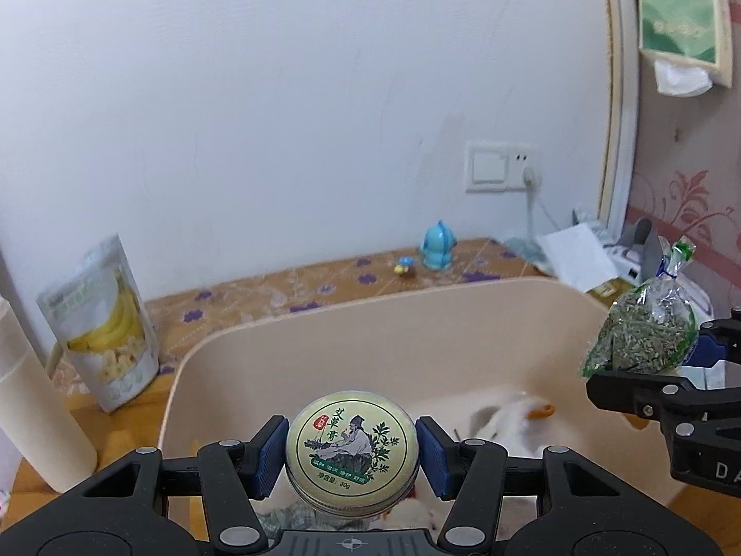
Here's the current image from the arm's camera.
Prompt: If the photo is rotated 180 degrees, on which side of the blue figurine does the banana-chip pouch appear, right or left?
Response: right

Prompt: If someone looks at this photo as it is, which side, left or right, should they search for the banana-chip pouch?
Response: left

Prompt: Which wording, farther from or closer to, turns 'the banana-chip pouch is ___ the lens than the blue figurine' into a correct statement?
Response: closer to

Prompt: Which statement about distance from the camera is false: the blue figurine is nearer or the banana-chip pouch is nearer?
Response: the blue figurine is nearer

